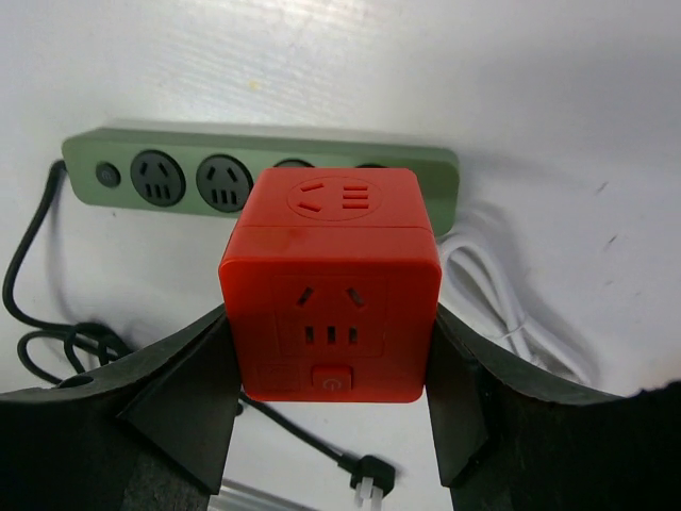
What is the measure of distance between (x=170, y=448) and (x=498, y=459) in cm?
6.3

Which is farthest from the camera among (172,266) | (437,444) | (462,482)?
(172,266)

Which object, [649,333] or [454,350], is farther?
[649,333]

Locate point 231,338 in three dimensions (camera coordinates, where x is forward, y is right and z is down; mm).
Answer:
(123, -35, 25)

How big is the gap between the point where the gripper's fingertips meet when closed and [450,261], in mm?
125

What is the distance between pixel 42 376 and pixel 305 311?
39.1 centimetres

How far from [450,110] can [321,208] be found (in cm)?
14.6

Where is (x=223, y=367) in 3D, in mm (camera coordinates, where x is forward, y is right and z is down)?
(118, -35, 32)

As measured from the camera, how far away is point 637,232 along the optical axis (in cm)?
24.8

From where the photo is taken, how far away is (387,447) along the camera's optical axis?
1.229 feet

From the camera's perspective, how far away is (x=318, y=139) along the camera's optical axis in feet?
0.841

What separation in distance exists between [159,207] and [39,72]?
12.0 cm

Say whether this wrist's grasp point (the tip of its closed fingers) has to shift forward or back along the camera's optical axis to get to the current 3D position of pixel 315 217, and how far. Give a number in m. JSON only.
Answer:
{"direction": "back", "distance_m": 0.029}

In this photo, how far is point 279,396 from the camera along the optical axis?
0.442 feet

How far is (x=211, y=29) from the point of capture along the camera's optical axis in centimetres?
24.0

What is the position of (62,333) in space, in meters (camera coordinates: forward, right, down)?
(0.369, -0.256, 0.072)

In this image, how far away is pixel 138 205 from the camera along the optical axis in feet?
0.889

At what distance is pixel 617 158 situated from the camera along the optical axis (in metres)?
0.232

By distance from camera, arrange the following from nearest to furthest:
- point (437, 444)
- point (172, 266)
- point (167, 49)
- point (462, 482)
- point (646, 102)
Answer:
point (462, 482) → point (437, 444) → point (646, 102) → point (167, 49) → point (172, 266)

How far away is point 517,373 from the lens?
0.080 m

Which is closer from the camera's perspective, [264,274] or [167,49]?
[264,274]

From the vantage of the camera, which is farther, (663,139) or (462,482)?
(663,139)

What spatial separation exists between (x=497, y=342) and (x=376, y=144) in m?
0.148

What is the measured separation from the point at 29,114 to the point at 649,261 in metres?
0.421

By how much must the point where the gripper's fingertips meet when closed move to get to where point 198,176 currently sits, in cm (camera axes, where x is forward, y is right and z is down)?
(10.2, -8.5, -6.5)

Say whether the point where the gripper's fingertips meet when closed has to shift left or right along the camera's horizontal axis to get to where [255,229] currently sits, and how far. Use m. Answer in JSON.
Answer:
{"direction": "left", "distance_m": 0.021}

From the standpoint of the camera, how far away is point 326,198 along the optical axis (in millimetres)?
130
